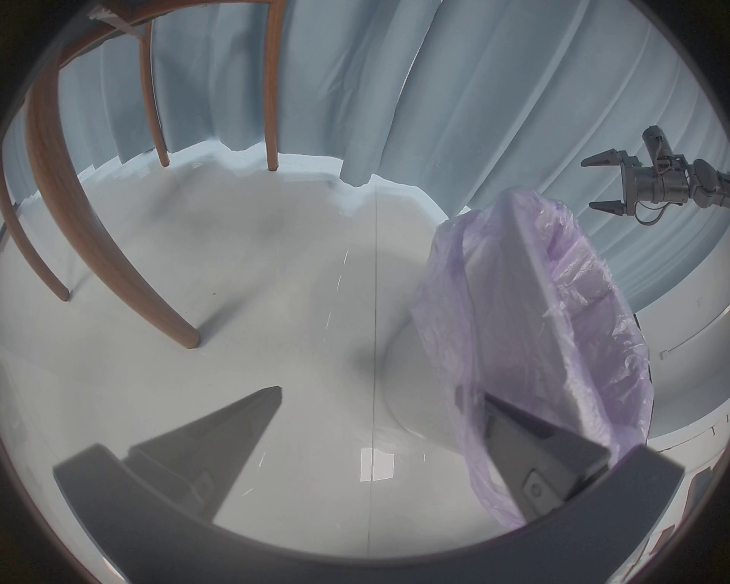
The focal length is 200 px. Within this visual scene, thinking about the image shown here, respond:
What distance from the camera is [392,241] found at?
15.48 inches

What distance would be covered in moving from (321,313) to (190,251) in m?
0.253

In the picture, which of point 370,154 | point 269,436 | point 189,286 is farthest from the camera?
point 370,154

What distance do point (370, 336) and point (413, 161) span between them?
41.4cm

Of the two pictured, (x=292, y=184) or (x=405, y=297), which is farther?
(x=292, y=184)

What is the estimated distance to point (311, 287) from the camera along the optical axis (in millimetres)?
293

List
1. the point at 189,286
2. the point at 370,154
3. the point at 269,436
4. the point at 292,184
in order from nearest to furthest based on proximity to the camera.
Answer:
the point at 269,436 < the point at 189,286 < the point at 370,154 < the point at 292,184

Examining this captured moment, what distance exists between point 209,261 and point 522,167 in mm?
703

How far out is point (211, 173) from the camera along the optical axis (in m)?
0.352

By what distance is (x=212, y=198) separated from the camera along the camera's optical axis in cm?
32.0

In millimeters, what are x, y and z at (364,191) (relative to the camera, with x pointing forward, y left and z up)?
(450, 2, 246)

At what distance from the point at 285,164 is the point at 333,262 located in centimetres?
33.3

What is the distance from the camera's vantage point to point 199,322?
220mm

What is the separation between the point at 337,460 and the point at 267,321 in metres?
0.200

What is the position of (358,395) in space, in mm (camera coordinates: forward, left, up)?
(237, 8, -134)

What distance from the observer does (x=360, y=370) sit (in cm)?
25.4

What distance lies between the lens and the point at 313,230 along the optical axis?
0.348 meters

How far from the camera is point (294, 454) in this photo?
18.2 cm

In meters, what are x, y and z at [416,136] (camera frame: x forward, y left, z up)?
(0.354, -0.112, 0.340)

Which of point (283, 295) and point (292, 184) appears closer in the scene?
point (283, 295)

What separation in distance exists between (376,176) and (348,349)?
42.5cm

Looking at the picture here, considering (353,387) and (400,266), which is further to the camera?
(400,266)

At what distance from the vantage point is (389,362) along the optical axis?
268 millimetres
